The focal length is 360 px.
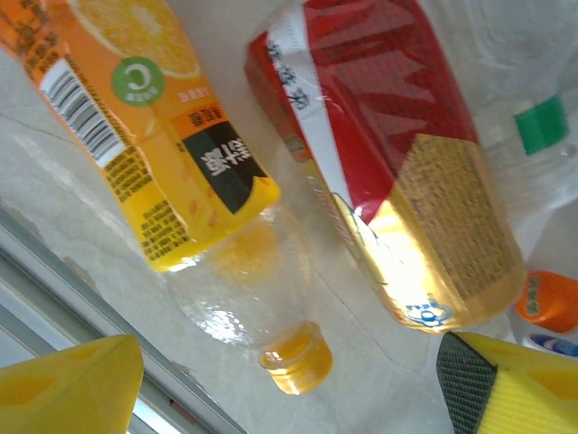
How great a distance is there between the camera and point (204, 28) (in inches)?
6.66

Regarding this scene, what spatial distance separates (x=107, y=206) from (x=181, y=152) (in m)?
0.08

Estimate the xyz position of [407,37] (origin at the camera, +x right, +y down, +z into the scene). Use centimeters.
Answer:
(4.1, -6.0, 11.7)

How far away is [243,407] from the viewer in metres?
0.20

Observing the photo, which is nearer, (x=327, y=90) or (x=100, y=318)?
(x=327, y=90)

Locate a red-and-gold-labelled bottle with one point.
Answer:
[397, 180]

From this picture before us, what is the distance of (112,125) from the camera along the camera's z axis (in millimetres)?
117

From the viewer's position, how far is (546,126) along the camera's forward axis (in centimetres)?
14.5

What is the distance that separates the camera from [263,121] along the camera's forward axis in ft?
0.59

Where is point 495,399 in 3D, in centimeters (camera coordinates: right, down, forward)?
(4.1, 3.5, 6.9)

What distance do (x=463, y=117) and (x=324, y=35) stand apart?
58 millimetres

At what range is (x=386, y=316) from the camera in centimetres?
20.3

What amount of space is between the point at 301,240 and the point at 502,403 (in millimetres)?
90

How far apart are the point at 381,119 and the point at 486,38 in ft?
0.19

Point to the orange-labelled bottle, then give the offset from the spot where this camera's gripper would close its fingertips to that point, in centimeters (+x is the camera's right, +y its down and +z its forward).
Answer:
(163, 117), offset (-4.2, -6.9, 2.6)

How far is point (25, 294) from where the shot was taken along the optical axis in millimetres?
179

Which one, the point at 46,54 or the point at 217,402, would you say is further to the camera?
the point at 217,402

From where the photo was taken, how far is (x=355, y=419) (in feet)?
0.69

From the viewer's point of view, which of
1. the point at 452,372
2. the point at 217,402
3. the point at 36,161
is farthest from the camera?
the point at 217,402
